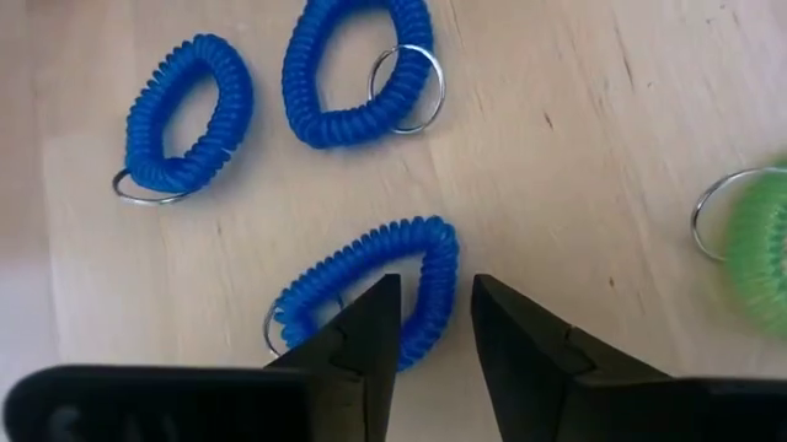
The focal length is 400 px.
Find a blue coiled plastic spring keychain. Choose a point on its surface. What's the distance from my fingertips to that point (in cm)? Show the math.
Where the fingertips would meet: pixel (434, 294), depth ≈ 11.0 cm
Blue coiled plastic spring keychain: pixel (205, 55), depth ≈ 12.5 cm
Ahead = object depth - fingertip depth = 12.5 - 11.0 = 1.5 cm
Right of the fingertips ≈ -7.0 cm
Down from the fingertips ≈ -7.3 cm
Distance = sqrt(ahead^2 + right^2 + down^2) = sqrt(1.5^2 + (-7.0)^2 + (-7.3)^2) = 10.2 cm
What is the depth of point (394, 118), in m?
0.11
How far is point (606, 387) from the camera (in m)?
0.05
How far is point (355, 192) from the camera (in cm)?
11.9
